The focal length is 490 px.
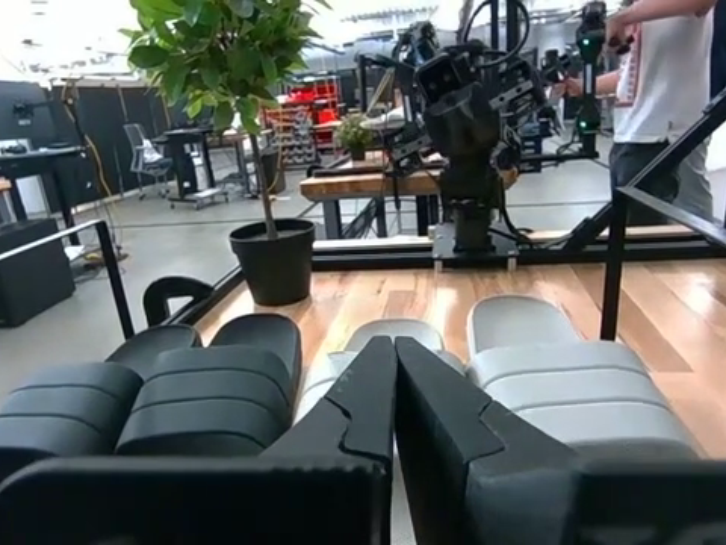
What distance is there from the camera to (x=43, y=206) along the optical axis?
149.96 inches

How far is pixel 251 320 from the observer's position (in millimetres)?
434

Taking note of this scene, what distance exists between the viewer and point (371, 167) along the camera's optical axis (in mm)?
2039

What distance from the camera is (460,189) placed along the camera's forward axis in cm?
70.2

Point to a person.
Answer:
(655,76)

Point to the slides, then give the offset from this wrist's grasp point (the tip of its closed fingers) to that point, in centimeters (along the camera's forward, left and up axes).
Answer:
(156,401), offset (17.3, 12.9, -5.6)

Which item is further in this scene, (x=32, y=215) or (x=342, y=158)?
(x=32, y=215)

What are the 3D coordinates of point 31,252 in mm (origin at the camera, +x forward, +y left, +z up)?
(3207, 2213, 137)

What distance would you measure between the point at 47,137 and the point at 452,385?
4572mm

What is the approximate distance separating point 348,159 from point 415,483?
2343mm

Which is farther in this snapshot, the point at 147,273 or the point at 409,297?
the point at 147,273

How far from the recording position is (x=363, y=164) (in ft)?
6.954

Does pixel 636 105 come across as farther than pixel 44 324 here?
No

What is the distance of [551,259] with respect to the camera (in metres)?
0.750

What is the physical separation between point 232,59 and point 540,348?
46.3 cm

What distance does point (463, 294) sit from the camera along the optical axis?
2.191 feet

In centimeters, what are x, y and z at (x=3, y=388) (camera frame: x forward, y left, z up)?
(238.6, 179.1, -57.7)

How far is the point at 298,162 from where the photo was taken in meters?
4.641

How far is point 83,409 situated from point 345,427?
27.7cm
